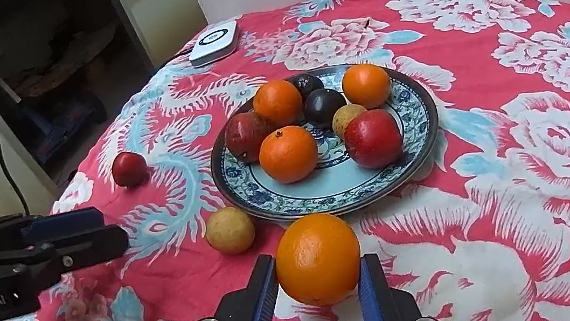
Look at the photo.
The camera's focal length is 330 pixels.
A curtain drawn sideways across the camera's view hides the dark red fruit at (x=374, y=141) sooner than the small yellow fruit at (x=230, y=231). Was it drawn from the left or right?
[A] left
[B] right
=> B
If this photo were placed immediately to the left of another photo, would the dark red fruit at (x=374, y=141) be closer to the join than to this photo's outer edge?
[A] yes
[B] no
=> A
